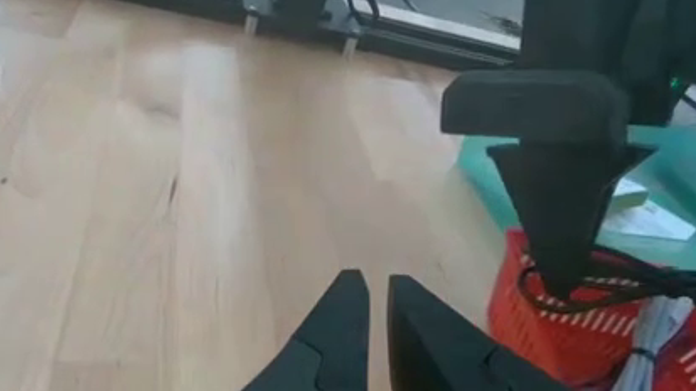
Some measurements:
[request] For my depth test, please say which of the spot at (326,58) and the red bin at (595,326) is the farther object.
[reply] the spot at (326,58)
